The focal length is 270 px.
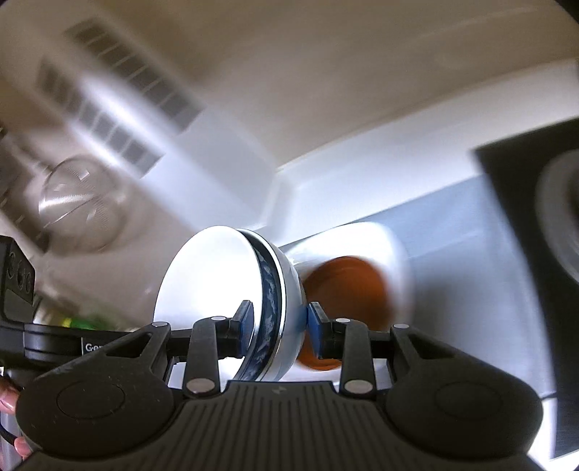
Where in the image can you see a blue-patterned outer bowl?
[269,319]

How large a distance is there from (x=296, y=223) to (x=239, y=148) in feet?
0.581

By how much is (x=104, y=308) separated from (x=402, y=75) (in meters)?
0.615

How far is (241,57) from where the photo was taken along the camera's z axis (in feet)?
1.179

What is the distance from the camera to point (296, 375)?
294 millimetres

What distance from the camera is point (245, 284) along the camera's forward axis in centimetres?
18.7

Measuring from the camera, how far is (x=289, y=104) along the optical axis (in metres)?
0.423

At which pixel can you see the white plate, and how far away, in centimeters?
(376, 249), 30.9 centimeters

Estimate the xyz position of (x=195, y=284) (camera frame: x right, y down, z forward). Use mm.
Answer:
(-65, 30, 195)

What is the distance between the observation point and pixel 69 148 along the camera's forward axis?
349 millimetres

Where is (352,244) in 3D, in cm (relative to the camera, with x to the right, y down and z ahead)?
(9.1, 0.1, 34.3)

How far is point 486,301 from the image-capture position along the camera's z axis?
209 mm

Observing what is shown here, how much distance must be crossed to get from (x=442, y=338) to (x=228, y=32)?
1.642ft

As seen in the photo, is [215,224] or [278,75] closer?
[278,75]

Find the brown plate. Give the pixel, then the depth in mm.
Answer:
(347, 286), 325 mm

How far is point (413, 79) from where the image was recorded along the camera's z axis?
0.327 meters

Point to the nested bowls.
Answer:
(231, 300)

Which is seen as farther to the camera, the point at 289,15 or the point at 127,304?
the point at 127,304

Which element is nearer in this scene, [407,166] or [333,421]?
[333,421]

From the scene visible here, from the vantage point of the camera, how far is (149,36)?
326mm

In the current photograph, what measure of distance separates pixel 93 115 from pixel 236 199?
11.42 inches
